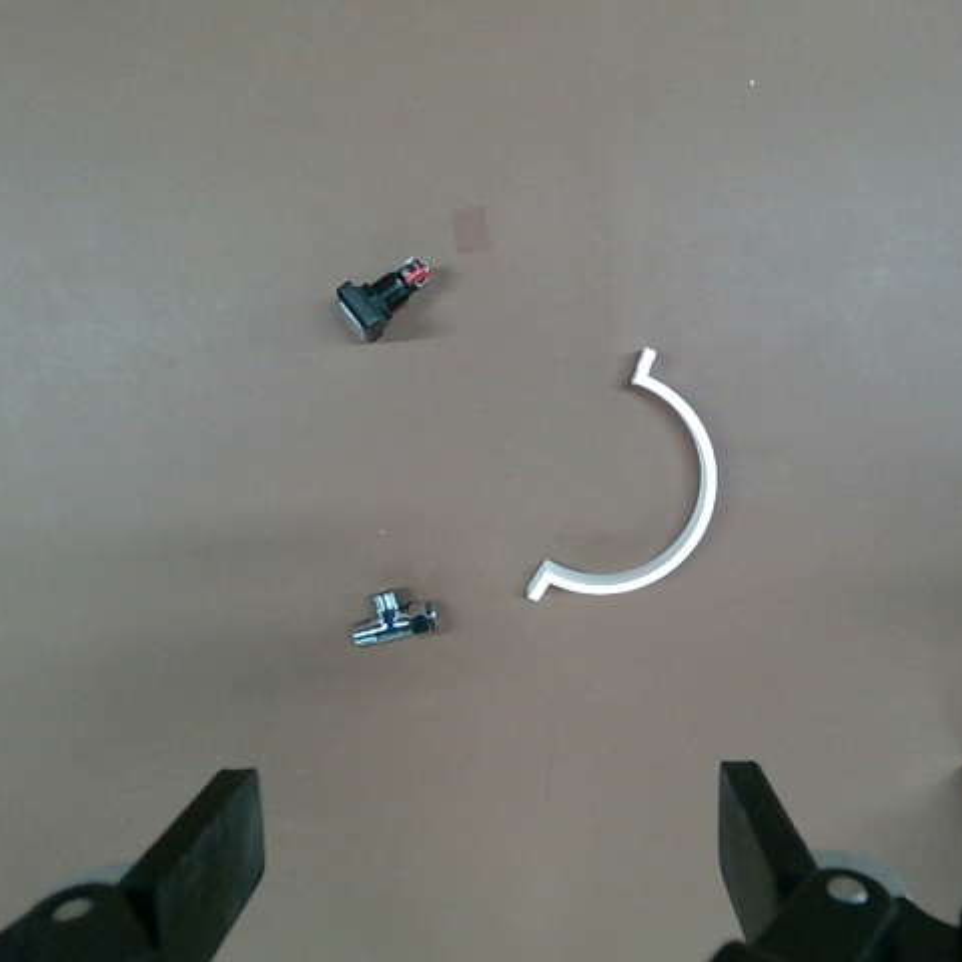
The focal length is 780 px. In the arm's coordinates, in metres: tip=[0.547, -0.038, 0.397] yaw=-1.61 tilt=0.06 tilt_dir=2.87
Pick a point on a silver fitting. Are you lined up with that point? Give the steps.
Silver fitting: at (397, 620)
Spot straight below the gripper: (537, 493)
Offset right in the image ~ -0.104 m
Offset up in the image ~ -0.089 m
Image right, in the arm's axes = (cos(yaw), sin(yaw)) = (cos(-1.61), sin(-1.61)) = (-0.039, -0.999)
Image up, in the arm's axes = (-sin(yaw), cos(yaw)) = (0.999, -0.039)
Move = offset right * image right + offset up * image up = -0.104 * (-0.039, -0.999) + (-0.089) * (0.999, -0.039) = (-0.085, 0.107) m
New position = tip + move = (0.547, -0.038) + (-0.085, 0.107) = (0.462, 0.069) m
Length of the move = sqrt((-0.085)**2 + 0.107**2) = 0.137 m
Lined up (within 0.02 m)? 0.137 >= 0.02, so no
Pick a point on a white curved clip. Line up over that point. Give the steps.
White curved clip: at (552, 572)
Spot straight below the gripper: (537, 493)
Offset right in the image ~ 0.009 m
Offset up in the image ~ -0.056 m
Image right, in the arm's axes = (cos(yaw), sin(yaw)) = (cos(-1.61), sin(-1.61)) = (-0.039, -0.999)
Image up, in the arm's axes = (-sin(yaw), cos(yaw)) = (0.999, -0.039)
Move = offset right * image right + offset up * image up = 0.009 * (-0.039, -0.999) + (-0.056) * (0.999, -0.039) = (-0.056, -0.007) m
New position = tip + move = (0.547, -0.038) + (-0.056, -0.007) = (0.491, -0.045) m
Length of the move = sqrt((-0.056)**2 + (-0.007)**2) = 0.056 m
Lined up already (within 0.02 m)? 0.056 >= 0.02, so no
